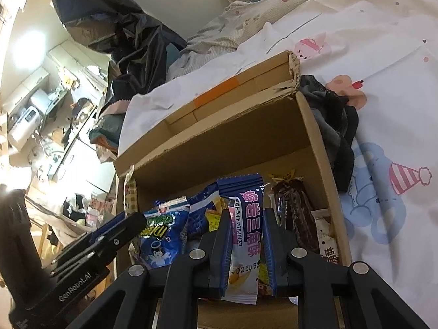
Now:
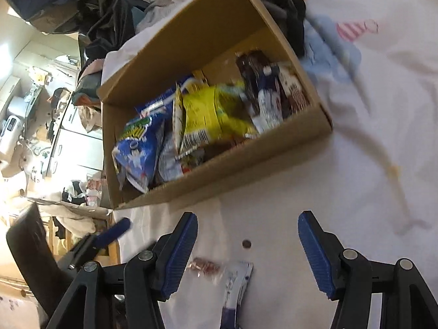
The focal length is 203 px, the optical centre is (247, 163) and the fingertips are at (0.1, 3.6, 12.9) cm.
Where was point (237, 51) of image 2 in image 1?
[276, 176]
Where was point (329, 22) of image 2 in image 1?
[382, 158]
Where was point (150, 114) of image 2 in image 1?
[172, 210]
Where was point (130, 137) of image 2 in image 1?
[151, 236]
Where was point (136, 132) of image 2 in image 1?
[157, 231]
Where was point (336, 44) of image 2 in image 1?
[384, 190]
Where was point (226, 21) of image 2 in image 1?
[272, 138]
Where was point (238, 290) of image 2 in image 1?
out of view
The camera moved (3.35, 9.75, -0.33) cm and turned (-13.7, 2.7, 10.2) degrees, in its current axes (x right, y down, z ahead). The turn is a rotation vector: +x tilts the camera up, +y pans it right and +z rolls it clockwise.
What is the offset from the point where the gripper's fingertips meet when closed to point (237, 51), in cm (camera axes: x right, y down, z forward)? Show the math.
Match in image 1: (276, 176)
Lens distortion: too large to triangulate
Estimated depth ≈ 25.5 cm
Right of the camera ≈ -1.4 cm
Down from the camera ≈ -15.7 cm
Offset = (right, down, depth) − fingertips = (-1.4, -15.7, 25.5) − (0.1, 3.6, 12.9) = (-1.5, -19.3, 12.6) cm
Between the fingers? no
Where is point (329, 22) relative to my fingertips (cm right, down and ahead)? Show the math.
Match in image 1: (382, 158)
Lens distortion: too large to triangulate
Estimated depth ≈ 19.6 cm
Right of the camera ≈ 10.4 cm
Down from the camera ≈ -17.9 cm
Offset = (right, down, depth) − fingertips = (10.4, -17.9, 19.6) − (0.1, 3.6, 12.9) = (10.3, -21.5, 6.7) cm
Between the fingers? no
